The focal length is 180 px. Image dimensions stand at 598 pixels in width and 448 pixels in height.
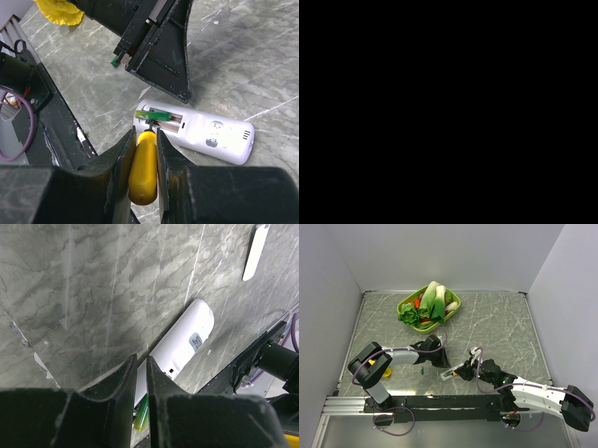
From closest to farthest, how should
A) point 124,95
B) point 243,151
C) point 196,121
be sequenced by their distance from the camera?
point 243,151 → point 196,121 → point 124,95

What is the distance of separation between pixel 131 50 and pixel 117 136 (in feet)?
0.46

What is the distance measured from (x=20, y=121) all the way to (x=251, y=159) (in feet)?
1.38

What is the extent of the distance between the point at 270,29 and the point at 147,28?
0.16m

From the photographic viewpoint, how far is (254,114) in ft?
0.65

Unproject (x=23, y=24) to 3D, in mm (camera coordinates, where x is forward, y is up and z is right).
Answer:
(515, 247, -368)

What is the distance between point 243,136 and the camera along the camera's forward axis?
0.18 meters

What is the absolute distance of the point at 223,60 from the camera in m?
0.23

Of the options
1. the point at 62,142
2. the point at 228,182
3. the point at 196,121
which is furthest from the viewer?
the point at 62,142

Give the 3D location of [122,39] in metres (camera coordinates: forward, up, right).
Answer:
(0.156, 0.061, -0.026)

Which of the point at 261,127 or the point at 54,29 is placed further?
the point at 54,29

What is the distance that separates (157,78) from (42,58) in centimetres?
35.3

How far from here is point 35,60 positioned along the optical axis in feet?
1.40

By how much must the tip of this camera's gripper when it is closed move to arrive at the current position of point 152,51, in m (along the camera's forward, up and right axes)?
(0.030, 0.076, 0.005)

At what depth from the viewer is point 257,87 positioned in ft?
0.68

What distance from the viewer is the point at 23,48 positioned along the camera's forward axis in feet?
1.48

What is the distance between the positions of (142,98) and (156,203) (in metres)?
0.23

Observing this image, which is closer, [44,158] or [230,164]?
[230,164]

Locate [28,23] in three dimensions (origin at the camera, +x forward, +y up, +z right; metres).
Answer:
(0.500, 0.241, -0.342)

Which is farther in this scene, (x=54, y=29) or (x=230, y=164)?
(x=54, y=29)

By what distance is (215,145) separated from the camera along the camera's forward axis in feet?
0.61

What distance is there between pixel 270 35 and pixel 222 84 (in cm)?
8.0

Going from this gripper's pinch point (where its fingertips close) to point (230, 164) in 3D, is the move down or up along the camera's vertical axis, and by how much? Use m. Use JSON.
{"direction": "down", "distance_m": 0.039}

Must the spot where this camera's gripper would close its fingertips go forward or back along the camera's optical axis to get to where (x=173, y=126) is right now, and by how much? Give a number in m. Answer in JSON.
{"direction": "forward", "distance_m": 0.066}

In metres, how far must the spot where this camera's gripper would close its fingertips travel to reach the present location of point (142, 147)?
0.04

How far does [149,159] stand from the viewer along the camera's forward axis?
87 mm

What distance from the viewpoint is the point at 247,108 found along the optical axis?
20.4cm
